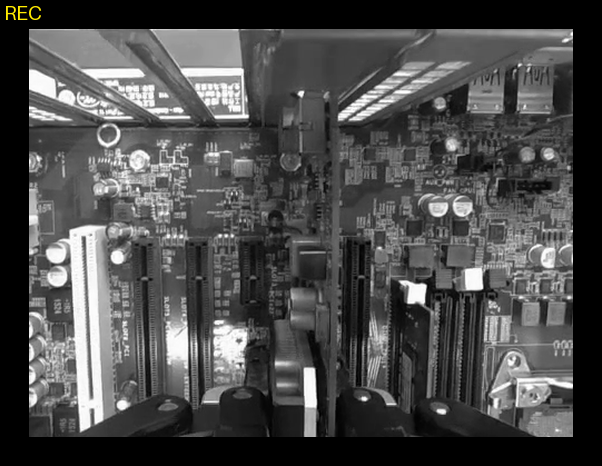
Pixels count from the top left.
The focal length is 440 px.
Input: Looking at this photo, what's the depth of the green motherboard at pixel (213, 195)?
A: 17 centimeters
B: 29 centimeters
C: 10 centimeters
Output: A
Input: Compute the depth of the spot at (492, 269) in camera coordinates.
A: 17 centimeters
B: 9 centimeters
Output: A
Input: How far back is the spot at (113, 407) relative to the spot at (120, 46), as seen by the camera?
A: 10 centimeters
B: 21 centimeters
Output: A
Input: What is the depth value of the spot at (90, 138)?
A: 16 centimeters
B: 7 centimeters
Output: A
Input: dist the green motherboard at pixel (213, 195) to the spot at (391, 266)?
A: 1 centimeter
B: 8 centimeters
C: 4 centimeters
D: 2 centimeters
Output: B
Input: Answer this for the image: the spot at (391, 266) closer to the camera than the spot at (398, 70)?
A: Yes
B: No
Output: B
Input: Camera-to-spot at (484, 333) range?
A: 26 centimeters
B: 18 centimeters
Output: B
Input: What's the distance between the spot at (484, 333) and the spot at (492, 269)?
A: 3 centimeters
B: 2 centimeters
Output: A
